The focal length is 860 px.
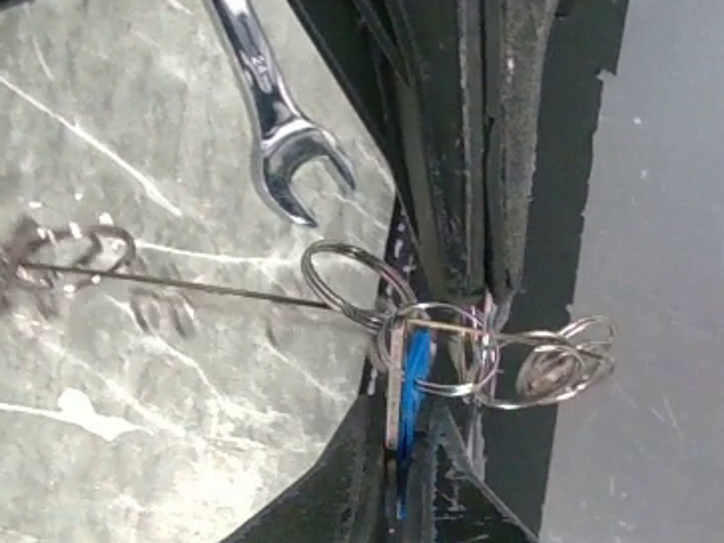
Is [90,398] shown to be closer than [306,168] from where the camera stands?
Yes

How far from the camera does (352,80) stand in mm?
155

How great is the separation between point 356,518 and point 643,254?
18.10 inches

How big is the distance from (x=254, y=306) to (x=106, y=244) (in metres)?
0.071

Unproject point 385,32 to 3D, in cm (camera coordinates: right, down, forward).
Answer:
(0.4, -3.6, 13.4)

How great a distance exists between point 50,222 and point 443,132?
0.290 m

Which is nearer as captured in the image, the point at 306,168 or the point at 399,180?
the point at 399,180

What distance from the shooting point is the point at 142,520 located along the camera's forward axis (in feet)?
1.249

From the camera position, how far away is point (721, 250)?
1.795 ft

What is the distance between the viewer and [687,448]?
0.518 meters

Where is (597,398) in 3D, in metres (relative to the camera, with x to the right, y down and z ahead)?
(0.138, 0.074, 0.489)

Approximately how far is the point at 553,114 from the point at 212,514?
0.287 m

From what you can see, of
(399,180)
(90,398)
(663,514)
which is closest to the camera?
(399,180)

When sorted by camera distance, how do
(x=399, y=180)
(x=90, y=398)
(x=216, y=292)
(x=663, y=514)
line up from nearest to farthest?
(x=399, y=180) → (x=90, y=398) → (x=216, y=292) → (x=663, y=514)

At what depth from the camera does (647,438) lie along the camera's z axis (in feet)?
1.654

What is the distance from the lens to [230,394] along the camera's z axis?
403mm

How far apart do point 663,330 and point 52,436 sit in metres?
0.350

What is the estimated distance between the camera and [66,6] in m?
0.390

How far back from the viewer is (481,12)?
118mm

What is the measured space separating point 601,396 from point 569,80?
18.6 centimetres

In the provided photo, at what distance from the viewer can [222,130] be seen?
0.414 metres

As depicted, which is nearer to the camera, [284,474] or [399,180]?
[399,180]

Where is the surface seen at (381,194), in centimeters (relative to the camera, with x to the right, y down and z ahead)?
(1.1, -3.9, 44.7)
